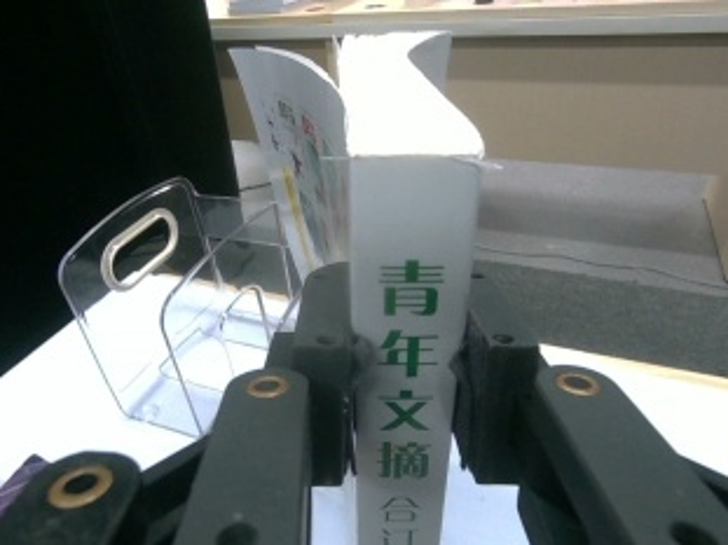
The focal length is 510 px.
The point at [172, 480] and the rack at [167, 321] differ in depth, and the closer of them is the point at [172, 480].
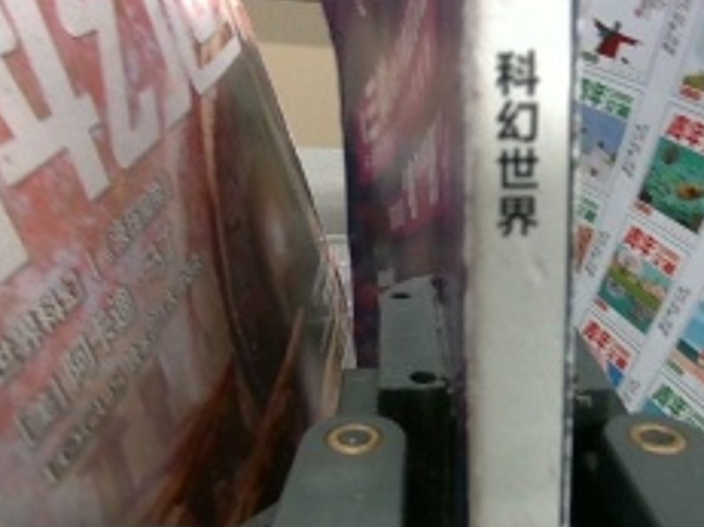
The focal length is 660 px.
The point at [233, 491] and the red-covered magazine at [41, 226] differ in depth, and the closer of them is the red-covered magazine at [41, 226].
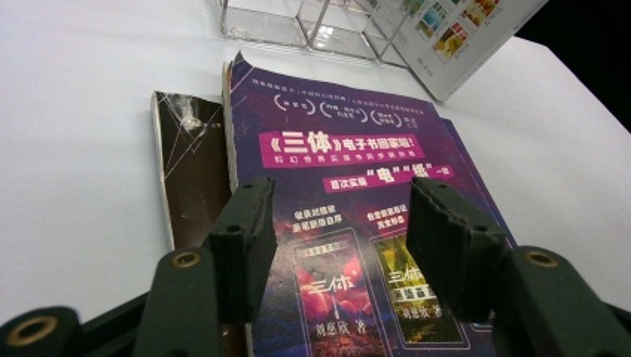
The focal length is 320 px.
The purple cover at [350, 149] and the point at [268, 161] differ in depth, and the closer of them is the point at [268, 161].
